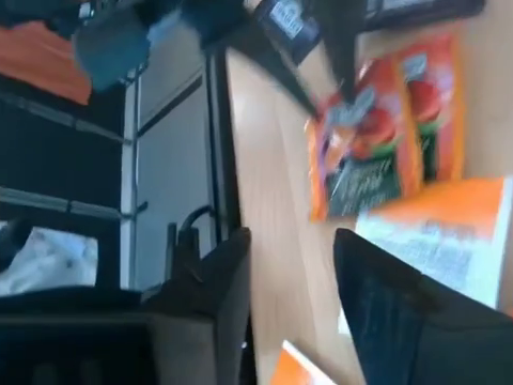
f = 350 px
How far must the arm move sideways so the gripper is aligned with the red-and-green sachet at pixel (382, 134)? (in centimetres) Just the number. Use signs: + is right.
+5.1

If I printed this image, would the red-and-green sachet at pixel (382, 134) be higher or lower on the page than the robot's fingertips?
higher

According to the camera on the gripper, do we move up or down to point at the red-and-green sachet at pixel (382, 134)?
up

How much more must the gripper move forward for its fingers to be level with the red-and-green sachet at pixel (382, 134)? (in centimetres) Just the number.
8.7

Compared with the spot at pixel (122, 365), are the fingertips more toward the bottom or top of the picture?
top

